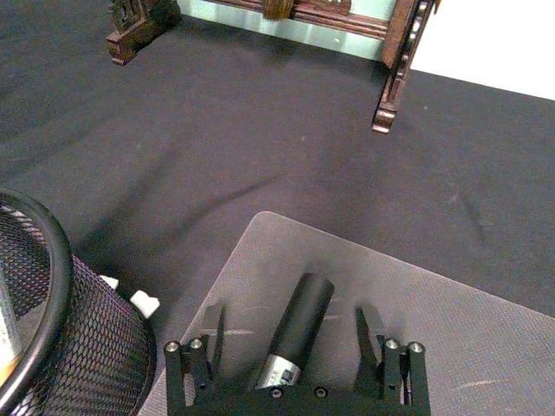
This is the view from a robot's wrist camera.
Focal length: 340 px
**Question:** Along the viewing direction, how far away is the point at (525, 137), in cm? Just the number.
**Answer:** 26.5

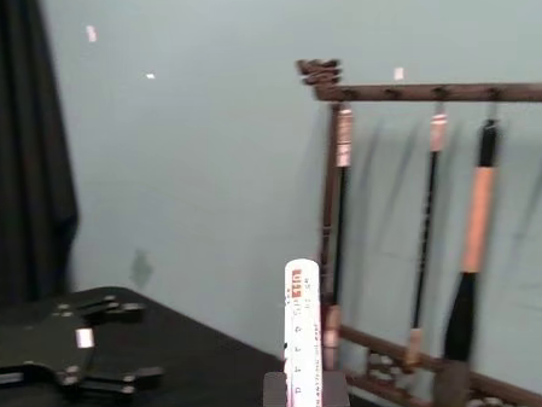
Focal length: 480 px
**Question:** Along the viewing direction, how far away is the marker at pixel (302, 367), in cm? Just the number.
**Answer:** 15.3

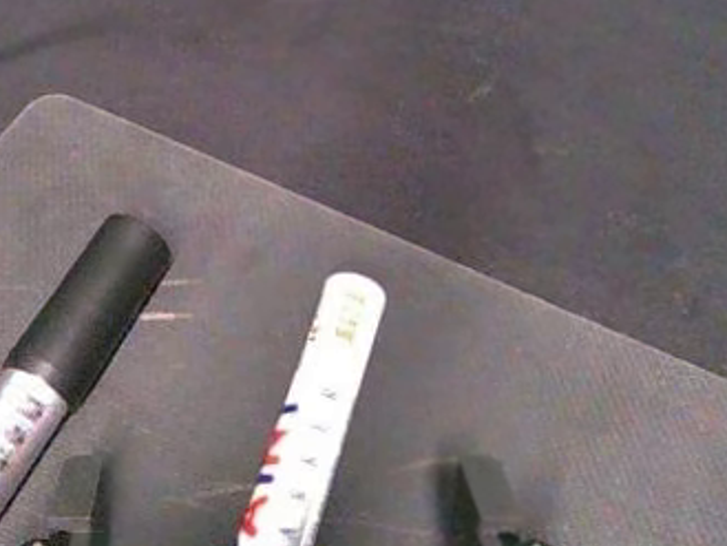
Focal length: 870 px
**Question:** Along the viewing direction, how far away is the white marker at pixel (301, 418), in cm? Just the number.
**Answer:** 19.1

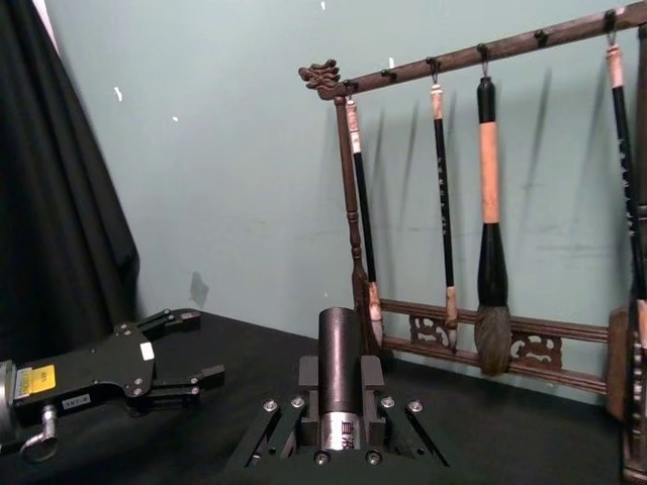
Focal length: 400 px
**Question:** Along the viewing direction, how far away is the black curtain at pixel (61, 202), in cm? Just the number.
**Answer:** 84.1

